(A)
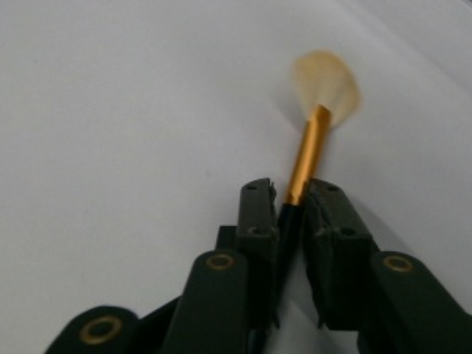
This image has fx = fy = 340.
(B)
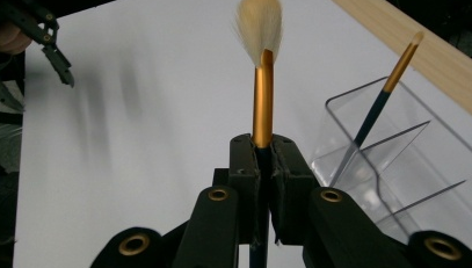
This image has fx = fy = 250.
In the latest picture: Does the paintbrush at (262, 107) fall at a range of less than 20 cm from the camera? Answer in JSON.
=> {"estimate": true}
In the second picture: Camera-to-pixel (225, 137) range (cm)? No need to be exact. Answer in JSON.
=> {"estimate_cm": 30}
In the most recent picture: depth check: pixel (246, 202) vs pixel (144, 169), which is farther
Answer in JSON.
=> {"estimate": "pixel (144, 169)"}
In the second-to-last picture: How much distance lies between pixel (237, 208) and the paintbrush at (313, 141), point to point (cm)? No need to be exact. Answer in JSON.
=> {"estimate_cm": 3}
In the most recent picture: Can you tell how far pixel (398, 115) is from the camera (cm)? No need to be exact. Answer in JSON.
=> {"estimate_cm": 20}
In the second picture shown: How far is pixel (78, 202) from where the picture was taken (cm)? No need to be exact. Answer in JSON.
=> {"estimate_cm": 28}
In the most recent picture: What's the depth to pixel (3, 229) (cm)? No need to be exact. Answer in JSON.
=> {"estimate_cm": 33}
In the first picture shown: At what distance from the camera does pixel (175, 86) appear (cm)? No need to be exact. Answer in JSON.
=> {"estimate_cm": 13}
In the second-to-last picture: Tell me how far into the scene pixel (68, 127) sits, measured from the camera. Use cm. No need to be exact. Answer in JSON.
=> {"estimate_cm": 13}
